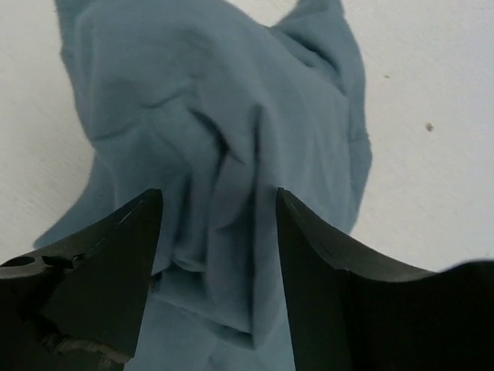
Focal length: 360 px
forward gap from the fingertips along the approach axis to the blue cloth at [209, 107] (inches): 1.1
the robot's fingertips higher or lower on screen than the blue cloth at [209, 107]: lower
